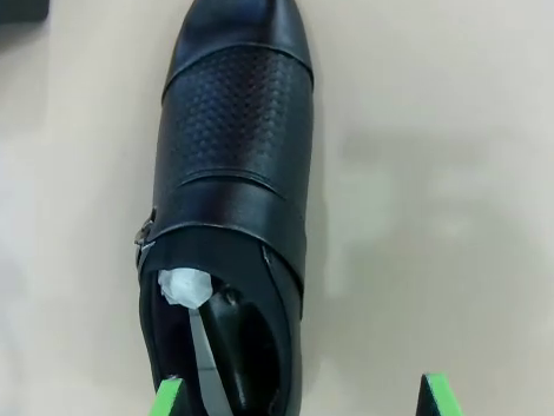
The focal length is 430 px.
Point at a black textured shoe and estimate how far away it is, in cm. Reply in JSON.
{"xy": [221, 243], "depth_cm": 16.0}
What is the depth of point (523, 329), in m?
0.24
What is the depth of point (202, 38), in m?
0.20
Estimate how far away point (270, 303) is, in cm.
16.3
